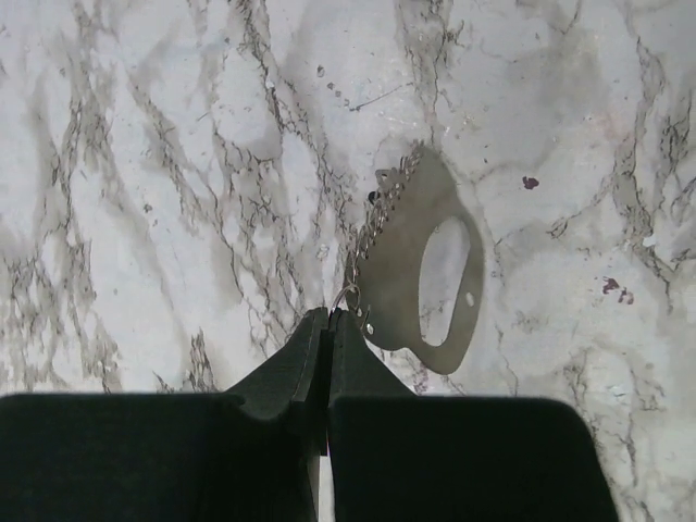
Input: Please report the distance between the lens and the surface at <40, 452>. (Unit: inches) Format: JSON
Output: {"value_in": 1.2}
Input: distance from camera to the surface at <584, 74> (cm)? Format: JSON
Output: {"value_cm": 25.0}
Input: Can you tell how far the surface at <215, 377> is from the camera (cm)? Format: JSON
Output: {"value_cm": 32.8}
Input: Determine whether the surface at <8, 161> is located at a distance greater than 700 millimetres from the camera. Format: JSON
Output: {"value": false}
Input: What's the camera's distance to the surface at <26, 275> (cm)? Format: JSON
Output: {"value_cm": 36.4}
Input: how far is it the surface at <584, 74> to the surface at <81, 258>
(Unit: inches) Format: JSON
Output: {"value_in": 15.3}
